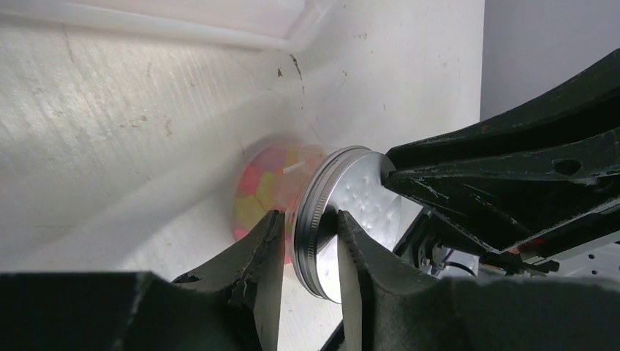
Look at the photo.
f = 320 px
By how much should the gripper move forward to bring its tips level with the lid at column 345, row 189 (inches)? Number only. 0.4
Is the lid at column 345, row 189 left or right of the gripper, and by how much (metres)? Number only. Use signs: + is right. 0.016
